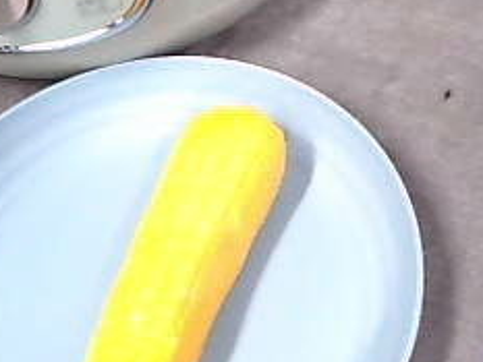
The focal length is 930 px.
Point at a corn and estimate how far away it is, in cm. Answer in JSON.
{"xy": [185, 267], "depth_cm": 31.4}
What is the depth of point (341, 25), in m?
0.403
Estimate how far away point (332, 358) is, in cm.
32.0
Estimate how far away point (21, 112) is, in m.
0.385
